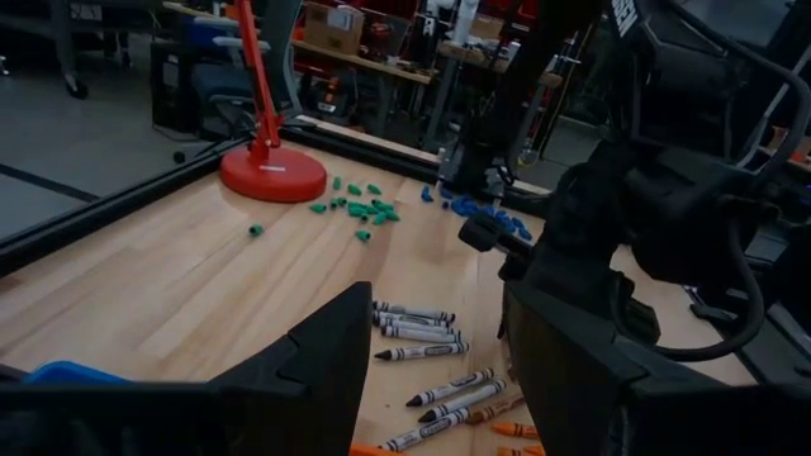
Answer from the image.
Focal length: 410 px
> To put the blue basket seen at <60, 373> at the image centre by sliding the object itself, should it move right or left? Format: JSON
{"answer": "right"}
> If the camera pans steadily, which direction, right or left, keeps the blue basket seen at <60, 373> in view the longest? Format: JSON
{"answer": "left"}
